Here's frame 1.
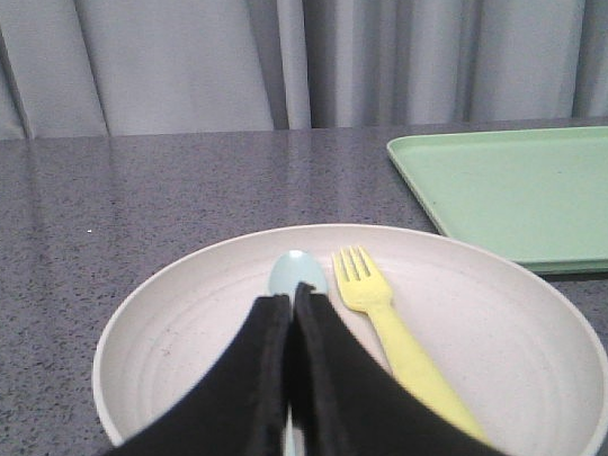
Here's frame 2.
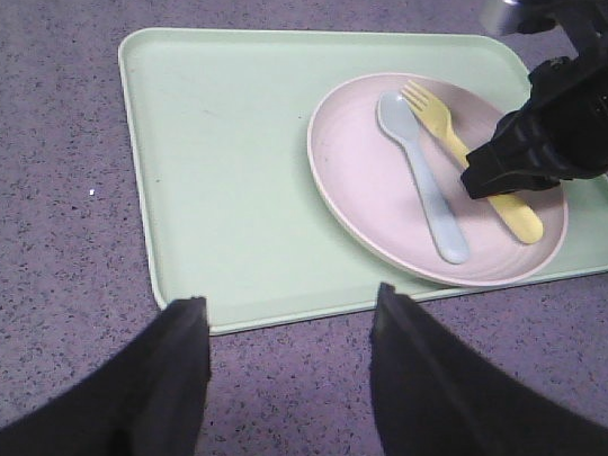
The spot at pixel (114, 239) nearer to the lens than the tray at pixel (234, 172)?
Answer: Yes.
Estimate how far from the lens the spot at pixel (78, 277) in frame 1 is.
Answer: Approximately 13.1in.
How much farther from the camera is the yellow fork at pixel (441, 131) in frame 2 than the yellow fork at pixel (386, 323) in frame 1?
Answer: 7.1in.
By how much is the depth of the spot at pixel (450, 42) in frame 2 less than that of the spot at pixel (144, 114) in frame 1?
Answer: 3.6in.
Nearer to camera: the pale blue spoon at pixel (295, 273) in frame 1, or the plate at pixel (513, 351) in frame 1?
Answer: The plate.
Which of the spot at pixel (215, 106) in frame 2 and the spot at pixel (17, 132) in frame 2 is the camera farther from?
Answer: The spot at pixel (215, 106) in frame 2.
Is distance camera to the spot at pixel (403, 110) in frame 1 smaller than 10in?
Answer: No.
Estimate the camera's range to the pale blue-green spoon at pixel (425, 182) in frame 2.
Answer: Approximately 16.3in.
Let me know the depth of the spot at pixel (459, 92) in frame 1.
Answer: Approximately 25.9in.
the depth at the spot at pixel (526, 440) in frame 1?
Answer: Approximately 8.1in.
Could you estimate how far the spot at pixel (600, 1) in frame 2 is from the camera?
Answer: Approximately 12.4in.
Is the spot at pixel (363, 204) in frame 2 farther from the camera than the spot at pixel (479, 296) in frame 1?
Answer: Yes.
